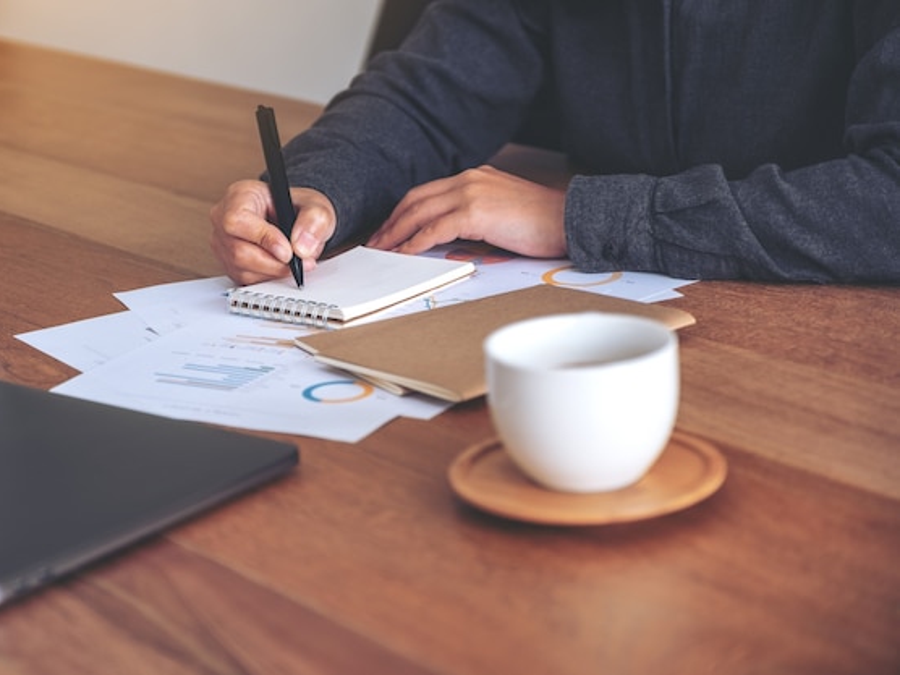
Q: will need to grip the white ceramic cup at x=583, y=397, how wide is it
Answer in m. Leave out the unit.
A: 0.1
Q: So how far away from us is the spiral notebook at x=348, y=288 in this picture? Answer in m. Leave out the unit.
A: 1.5
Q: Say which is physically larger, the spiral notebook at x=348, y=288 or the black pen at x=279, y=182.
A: spiral notebook
